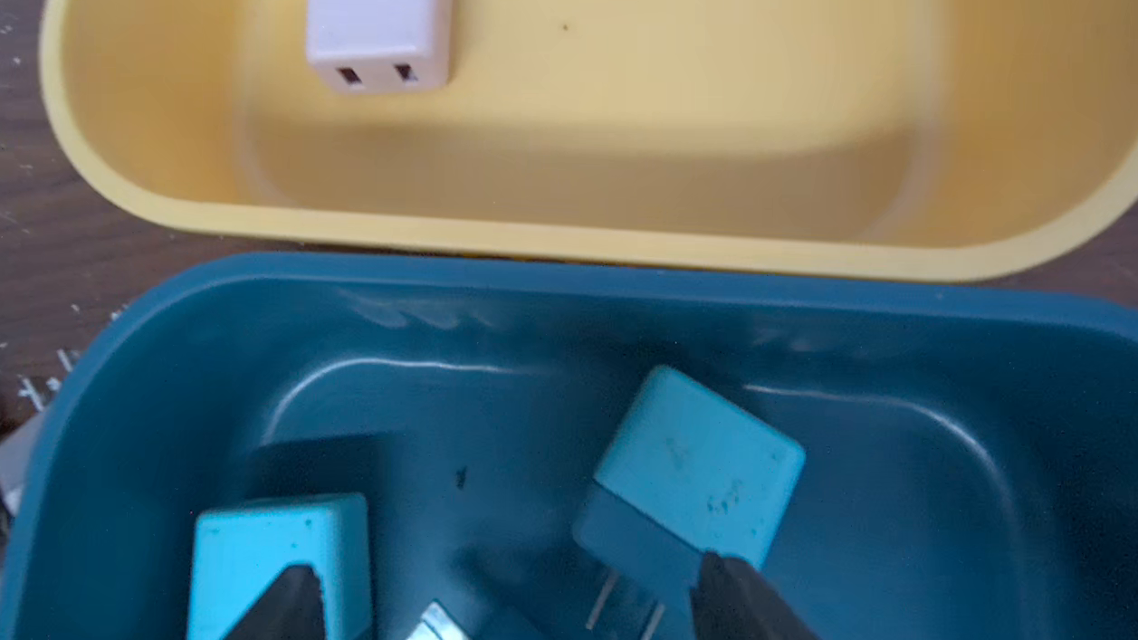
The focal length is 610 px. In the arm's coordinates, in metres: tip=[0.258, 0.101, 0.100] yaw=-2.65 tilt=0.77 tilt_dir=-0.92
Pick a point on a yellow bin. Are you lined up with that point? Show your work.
Yellow bin: at (535, 241)
Spot straight below the gripper: (537, 536)
Gap right in the picture ≈ 0.006 m
Gap up in the picture ≈ 0.059 m
Picture right, in the arm's axes = (cos(yaw), sin(yaw)) = (cos(-2.65), sin(-2.65)) = (-0.882, -0.472)
Picture up, in the arm's axes = (-sin(yaw), cos(yaw)) = (0.472, -0.882)
Move = gap right × picture right + gap up × picture up = 0.006 × (-0.882, -0.472) + 0.059 × (0.472, -0.882) = (0.023, -0.055) m
New position = tip + move = (0.258, 0.101) + (0.023, -0.055) = (0.281, 0.046) m
Distance to move = √(0.023² + (-0.055)²) = 0.060 m
Lined up (within 0.02 m)? 0.060 ≥ 0.02, so no
